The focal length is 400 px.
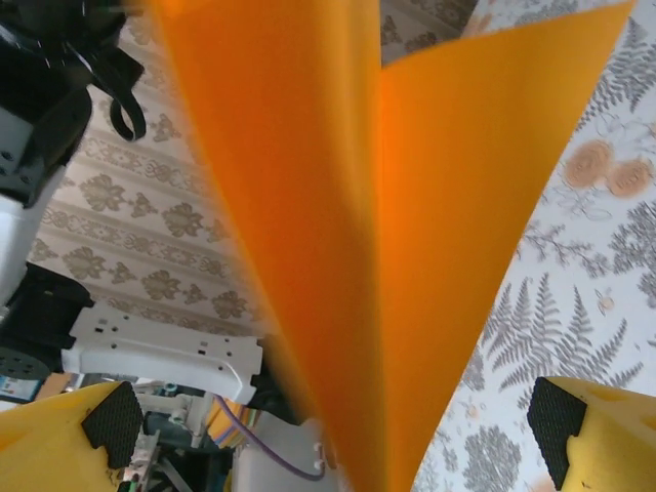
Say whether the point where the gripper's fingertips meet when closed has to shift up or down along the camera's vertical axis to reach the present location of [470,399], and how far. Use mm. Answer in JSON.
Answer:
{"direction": "down", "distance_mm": 98}

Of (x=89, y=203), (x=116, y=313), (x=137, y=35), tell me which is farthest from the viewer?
(x=89, y=203)

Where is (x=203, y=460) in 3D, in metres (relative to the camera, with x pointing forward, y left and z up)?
(3.620, 1.164, -1.962)

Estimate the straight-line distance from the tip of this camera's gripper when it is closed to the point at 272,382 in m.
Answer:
0.384

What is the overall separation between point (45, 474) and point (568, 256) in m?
0.331

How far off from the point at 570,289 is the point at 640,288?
4.8 cm

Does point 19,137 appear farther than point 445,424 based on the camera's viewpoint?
No

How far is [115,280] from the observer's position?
733 millimetres

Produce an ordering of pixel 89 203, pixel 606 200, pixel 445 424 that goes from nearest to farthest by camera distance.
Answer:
pixel 606 200, pixel 445 424, pixel 89 203

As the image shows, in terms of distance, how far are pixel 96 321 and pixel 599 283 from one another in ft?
1.481

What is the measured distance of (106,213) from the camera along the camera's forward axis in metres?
0.684

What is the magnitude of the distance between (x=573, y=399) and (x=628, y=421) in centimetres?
1.1

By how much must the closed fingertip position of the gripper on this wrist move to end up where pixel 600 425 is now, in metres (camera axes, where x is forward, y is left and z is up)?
(-0.022, -0.048, 0.003)

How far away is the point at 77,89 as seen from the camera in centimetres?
23.0

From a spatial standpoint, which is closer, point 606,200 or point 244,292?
point 606,200

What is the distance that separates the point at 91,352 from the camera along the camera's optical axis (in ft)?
1.275

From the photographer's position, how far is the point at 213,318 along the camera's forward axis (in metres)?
0.800

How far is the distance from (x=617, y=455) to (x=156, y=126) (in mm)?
694

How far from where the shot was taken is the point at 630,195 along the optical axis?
0.274 metres

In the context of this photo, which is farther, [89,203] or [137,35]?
[89,203]

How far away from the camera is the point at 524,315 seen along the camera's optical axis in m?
0.324

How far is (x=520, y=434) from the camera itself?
29.2 centimetres

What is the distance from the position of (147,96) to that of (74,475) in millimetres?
652

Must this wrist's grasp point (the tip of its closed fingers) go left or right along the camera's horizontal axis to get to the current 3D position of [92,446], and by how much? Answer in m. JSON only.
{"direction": "left", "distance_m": 0.048}

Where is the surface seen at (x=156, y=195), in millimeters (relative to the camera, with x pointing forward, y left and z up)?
(683, 299, 86)

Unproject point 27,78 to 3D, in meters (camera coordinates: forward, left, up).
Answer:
(0.212, 0.163, 0.089)

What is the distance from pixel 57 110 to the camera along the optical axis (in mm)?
221
